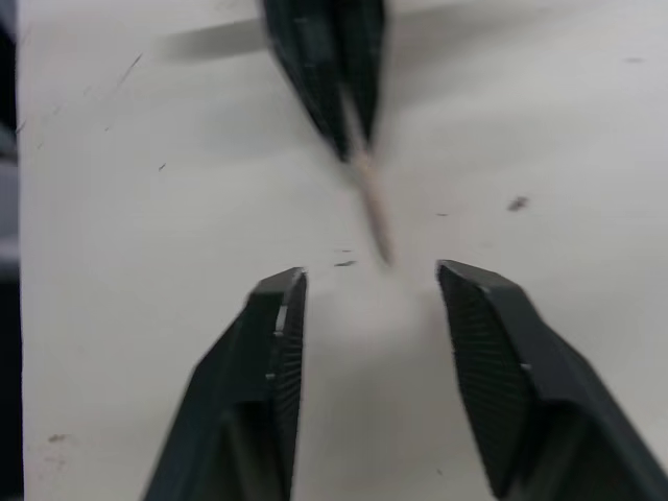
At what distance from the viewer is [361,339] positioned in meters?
0.11

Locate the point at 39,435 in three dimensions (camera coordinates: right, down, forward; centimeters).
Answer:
(-8.4, 5.4, 11.5)

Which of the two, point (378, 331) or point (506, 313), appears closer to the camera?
point (506, 313)

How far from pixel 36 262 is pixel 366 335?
11.3cm

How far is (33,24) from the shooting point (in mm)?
177

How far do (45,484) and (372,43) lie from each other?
6.17 inches

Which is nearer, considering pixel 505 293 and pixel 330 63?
pixel 505 293

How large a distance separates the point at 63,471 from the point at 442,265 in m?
0.12

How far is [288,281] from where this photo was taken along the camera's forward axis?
84 mm

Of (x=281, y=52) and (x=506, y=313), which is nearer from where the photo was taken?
(x=506, y=313)

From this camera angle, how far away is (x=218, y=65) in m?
0.16

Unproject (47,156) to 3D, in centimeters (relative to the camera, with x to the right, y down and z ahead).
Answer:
(-10.8, -3.4, 15.2)

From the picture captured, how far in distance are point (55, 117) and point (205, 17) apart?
0.238 ft

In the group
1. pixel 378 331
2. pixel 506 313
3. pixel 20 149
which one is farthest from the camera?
pixel 20 149

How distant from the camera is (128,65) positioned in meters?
0.17

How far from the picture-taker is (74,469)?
0.11m

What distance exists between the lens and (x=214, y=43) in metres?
0.16

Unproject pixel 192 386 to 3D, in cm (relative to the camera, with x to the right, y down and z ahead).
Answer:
(-2.3, 2.2, 6.5)

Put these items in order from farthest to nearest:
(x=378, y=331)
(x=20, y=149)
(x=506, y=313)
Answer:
1. (x=20, y=149)
2. (x=378, y=331)
3. (x=506, y=313)

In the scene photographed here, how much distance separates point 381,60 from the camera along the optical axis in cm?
12.8

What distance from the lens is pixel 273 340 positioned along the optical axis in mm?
67

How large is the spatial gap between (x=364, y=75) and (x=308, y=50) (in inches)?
0.72
